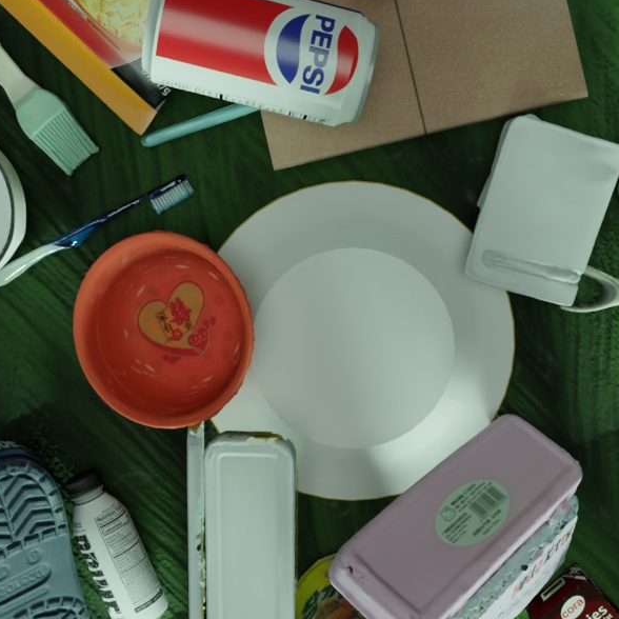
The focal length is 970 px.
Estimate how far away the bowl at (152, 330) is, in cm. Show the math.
Endpoints: (162, 231), (162, 429)
True size ~ 13.3 cm
Apparent size = 429 - 231 = 198 px
Depth = focal length * true size / apparent size = 970 * 13.3 / 198 = 65.2 cm
